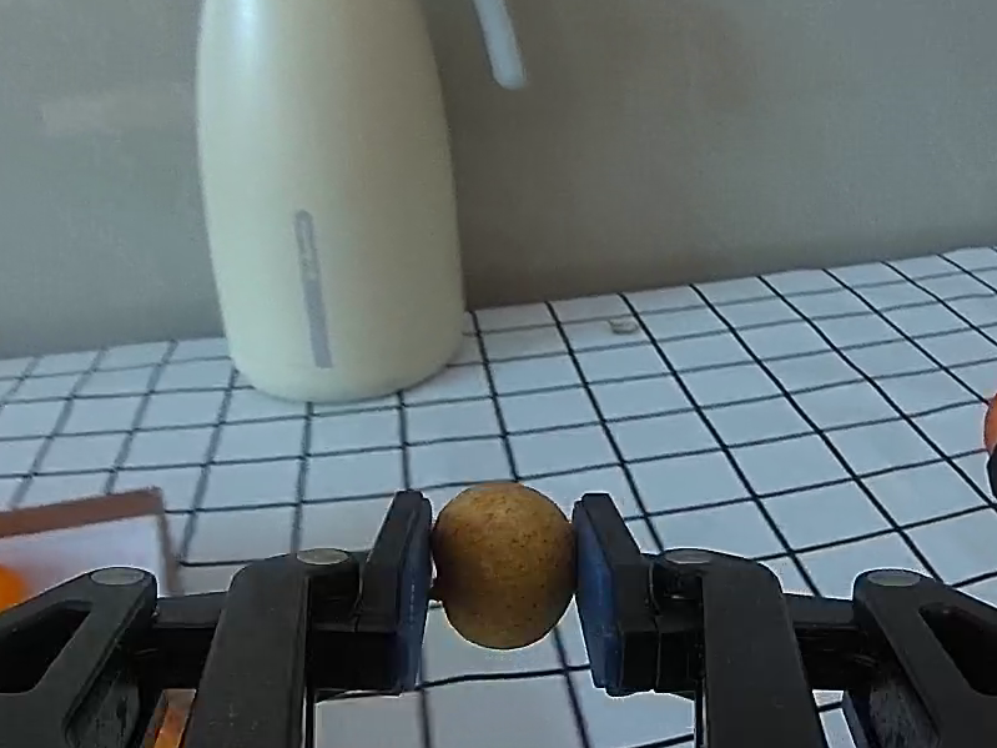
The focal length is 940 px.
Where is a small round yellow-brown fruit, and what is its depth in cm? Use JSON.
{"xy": [500, 536], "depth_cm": 13.3}
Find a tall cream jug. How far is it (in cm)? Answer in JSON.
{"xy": [327, 187], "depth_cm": 43.2}
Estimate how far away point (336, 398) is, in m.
0.468
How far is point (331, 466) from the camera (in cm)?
41.8
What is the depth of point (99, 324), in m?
0.575
